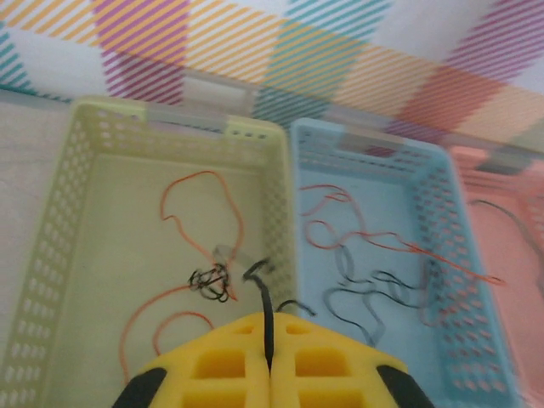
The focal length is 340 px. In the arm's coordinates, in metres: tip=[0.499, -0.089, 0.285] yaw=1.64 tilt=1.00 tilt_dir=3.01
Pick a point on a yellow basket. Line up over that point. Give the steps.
Yellow basket: at (104, 255)
Going straight down, the gripper lands at: (187, 374)
Gap right in the picture ≈ -0.092 m
Gap up in the picture ≈ 0.107 m
Picture right, in the arm's axes = (cos(yaw), sin(yaw)) = (cos(1.64), sin(1.64)) = (-0.069, 0.998)
Picture up, in the arm's axes = (-sin(yaw), cos(yaw)) = (-0.998, -0.069)
Move = gap right × picture right + gap up × picture up = -0.092 × (-0.069, 0.998) + 0.107 × (-0.998, -0.069) = (-0.100, -0.099) m
New position = tip + move = (0.499, -0.089) + (-0.100, -0.099) = (0.399, -0.188) m
Distance to move = √((-0.100)² + (-0.099)²) = 0.141 m
Lined up to begin with (within 0.02 m)? 0.141 ≥ 0.02, so no
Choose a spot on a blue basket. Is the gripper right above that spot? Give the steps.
Blue basket: at (406, 193)
Going straight down, the gripper lands at: (187, 374)
Gap right in the picture ≈ 0.274 m
Gap up in the picture ≈ 0.226 m
Picture right, in the arm's axes = (cos(yaw), sin(yaw)) = (cos(1.64), sin(1.64)) = (-0.069, 0.998)
Picture up, in the arm's axes = (-sin(yaw), cos(yaw)) = (-0.998, -0.069)
Move = gap right × picture right + gap up × picture up = 0.274 × (-0.069, 0.998) + 0.226 × (-0.998, -0.069) = (-0.244, 0.258) m
New position = tip + move = (0.499, -0.089) + (-0.244, 0.258) = (0.255, 0.169) m
Distance to move = √((-0.244)² + 0.258²) = 0.355 m
Lined up (within 0.02 m)? 0.355 ≥ 0.02, so no
